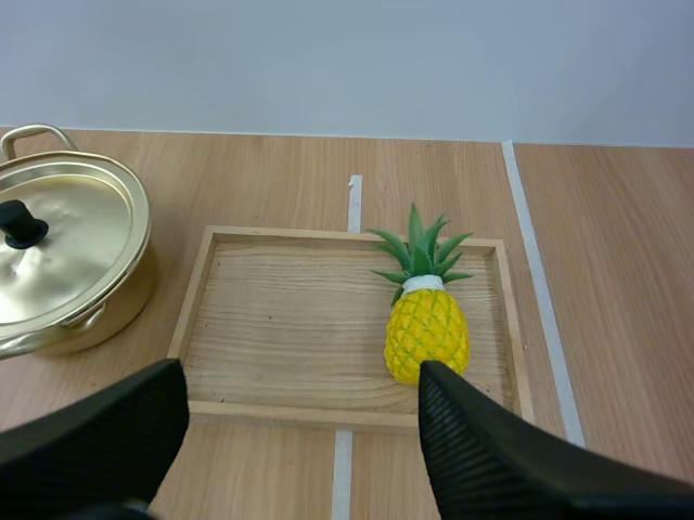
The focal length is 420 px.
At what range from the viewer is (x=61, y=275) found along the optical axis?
0.934 feet

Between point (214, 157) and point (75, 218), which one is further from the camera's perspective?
point (214, 157)

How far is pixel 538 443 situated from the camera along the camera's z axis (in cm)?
7.1

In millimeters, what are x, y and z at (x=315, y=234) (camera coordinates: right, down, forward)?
(-30, -26, 364)

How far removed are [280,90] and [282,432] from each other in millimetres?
320

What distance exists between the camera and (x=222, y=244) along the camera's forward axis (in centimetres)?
37.7

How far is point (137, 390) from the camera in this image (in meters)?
0.09

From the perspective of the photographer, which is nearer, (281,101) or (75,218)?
(75,218)

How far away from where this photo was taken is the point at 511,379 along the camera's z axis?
30.6 cm

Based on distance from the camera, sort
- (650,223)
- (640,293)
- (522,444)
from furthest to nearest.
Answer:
1. (650,223)
2. (640,293)
3. (522,444)

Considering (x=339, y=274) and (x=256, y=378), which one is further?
(x=339, y=274)

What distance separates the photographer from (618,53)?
0.37 meters

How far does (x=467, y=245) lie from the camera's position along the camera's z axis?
1.180 ft

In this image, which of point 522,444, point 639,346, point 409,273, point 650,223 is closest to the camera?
point 522,444

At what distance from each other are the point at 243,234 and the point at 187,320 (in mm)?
88

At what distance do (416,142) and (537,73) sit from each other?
13.2 centimetres

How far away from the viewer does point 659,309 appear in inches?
13.80

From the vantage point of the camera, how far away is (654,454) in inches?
11.44

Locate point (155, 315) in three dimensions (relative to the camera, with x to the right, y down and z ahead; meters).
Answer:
(-0.162, 0.043, 0.348)

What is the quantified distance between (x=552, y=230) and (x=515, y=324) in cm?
12.9

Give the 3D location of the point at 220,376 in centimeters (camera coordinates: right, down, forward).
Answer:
(-9.6, 8.4, 31.2)

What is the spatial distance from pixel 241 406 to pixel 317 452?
6.2 cm

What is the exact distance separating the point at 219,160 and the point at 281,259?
0.15 meters
